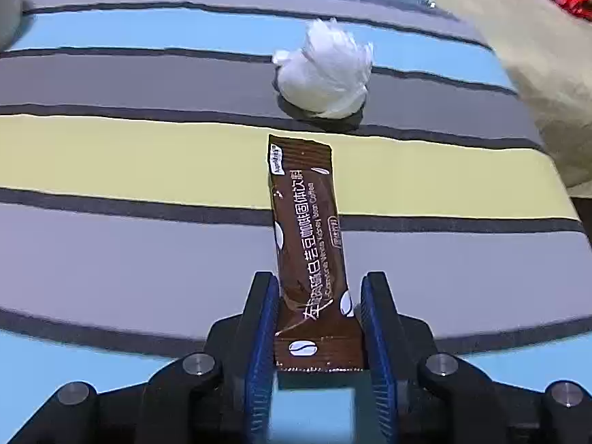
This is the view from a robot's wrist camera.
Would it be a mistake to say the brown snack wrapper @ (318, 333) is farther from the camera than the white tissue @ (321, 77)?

yes

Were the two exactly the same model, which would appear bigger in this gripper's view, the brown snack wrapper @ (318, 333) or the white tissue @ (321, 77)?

the brown snack wrapper

